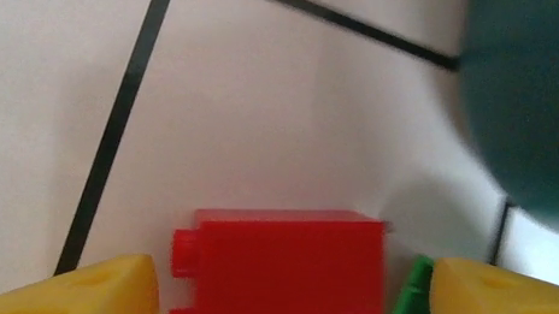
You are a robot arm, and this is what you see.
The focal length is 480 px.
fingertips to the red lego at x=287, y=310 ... 0.6 centimetres.
